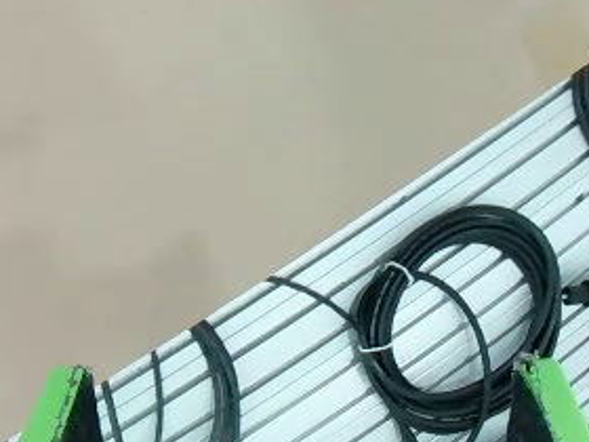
(1) Determine whether the spot at [135, 194] is located at a distance greater than 800 mm from the camera.
Solution: Nope
(2) Please report the distance between the lens and the spot at [386, 377].
Solution: 565 mm
(3) Quick one: depth of the spot at [272, 314]?
Solution: 554 mm
(4) I'm trying to tell which is farther from the camera, the spot at [430, 438] or the spot at [514, 70].
Solution: The spot at [430, 438]
(5) Roughly how far is the spot at [272, 314] from the spot at [106, 417] in the actual scene?
Solution: 143 mm
(6) Guess how far the spot at [106, 417] is from the lens.
Solution: 527 mm
(7) Please compute the straight-line distance between the spot at [430, 438] and the spot at [202, 53].
Solution: 390 mm
(8) Next, the distance between the spot at [386, 377] and the spot at [514, 70].
Solution: 261 mm
